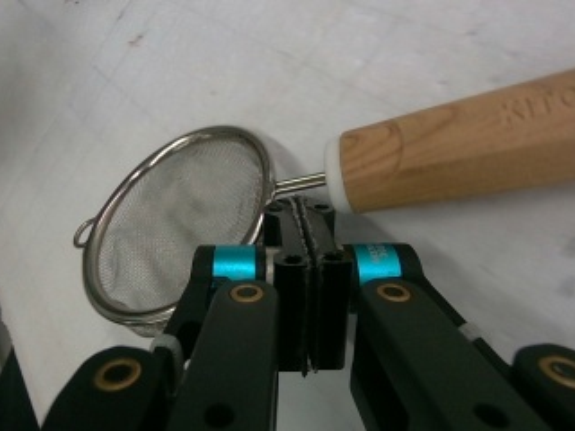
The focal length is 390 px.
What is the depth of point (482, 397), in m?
0.046
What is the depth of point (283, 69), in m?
0.133
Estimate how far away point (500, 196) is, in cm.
8.8
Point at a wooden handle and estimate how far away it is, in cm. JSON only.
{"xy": [541, 131], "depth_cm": 7.4}
